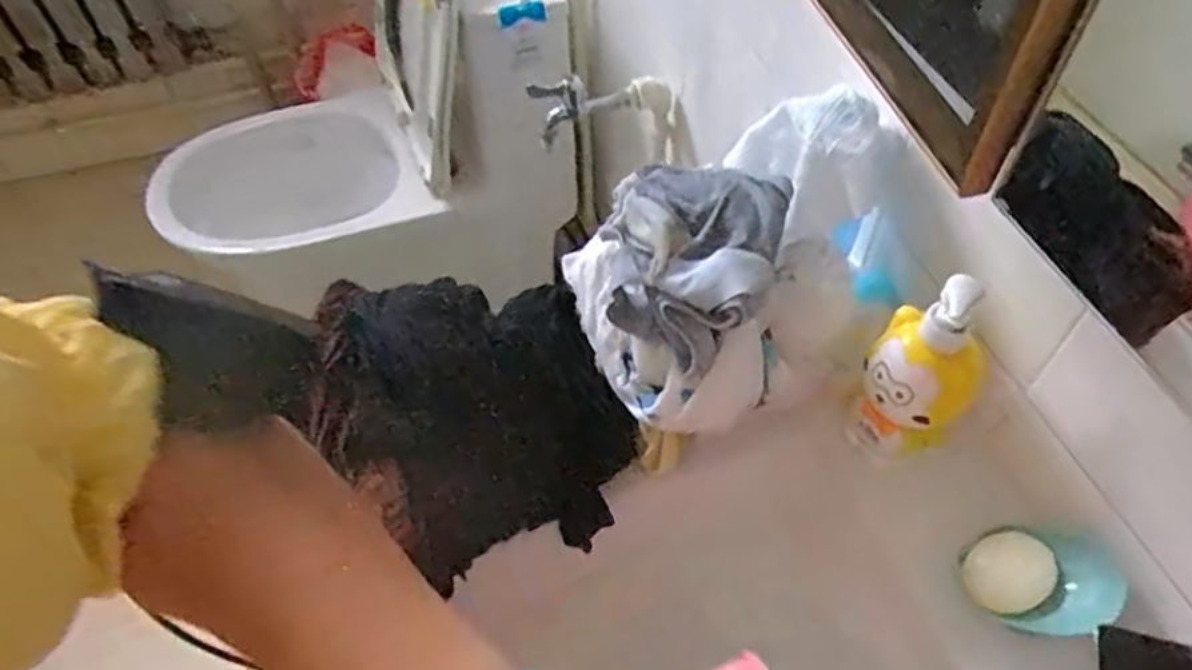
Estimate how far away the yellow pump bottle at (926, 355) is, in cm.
59.6
